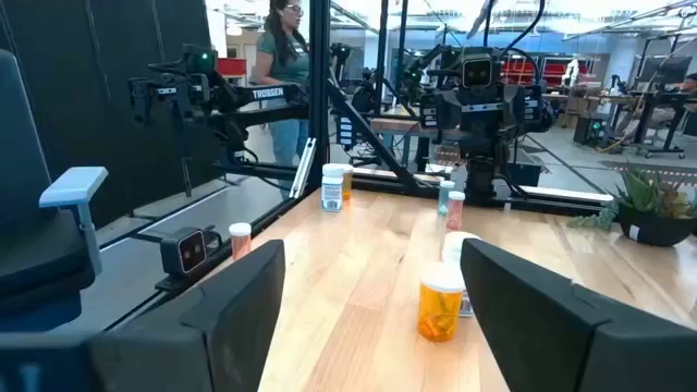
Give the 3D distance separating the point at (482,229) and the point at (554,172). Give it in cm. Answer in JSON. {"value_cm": 382.3}
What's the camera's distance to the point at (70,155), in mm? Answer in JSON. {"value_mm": 2140}
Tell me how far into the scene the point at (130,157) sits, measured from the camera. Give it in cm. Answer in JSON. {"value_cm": 258.6}
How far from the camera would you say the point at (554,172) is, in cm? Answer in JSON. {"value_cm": 384.6}
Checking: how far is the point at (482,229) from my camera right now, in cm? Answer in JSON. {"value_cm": 61.7}
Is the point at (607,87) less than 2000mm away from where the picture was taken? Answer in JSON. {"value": false}
